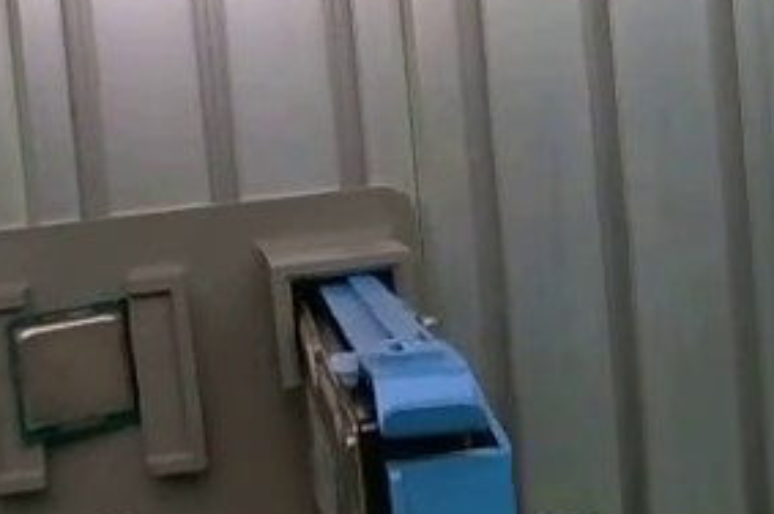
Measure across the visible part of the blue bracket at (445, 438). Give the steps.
True span ≈ 2.0 cm
Edges: (383, 456), (496, 424)
Apparent span = sqrt((496 - 383)^2 + (456 - 424)^2) = 117 px
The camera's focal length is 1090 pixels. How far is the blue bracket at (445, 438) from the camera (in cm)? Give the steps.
Depth = focal length * true span / apparent span = 1090 * 2.0 / 117 = 18.6 cm
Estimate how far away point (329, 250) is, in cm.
31.0
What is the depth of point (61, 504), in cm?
32.5
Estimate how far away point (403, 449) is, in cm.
17.7
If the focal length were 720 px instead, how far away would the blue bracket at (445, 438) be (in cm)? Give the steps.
Depth = focal length * true span / apparent span = 720 * 2.0 / 117 = 12.3 cm
